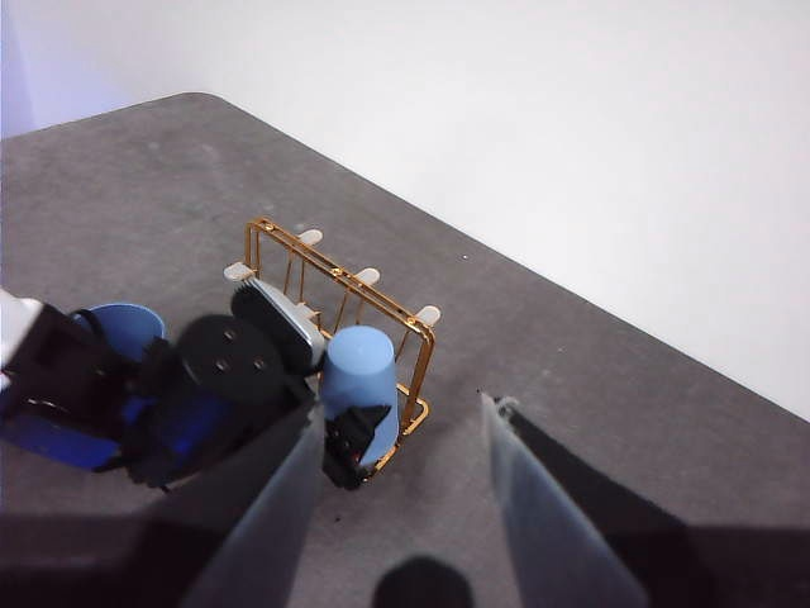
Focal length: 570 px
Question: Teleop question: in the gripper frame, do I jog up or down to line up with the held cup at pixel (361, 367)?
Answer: down

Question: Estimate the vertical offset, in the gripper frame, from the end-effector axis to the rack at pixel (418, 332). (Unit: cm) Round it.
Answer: 14 cm down

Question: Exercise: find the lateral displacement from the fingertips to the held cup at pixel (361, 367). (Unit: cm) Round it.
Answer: 3 cm to the left

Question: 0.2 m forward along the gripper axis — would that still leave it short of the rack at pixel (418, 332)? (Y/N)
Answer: Y

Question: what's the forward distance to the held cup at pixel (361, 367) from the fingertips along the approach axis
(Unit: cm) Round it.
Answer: 20 cm

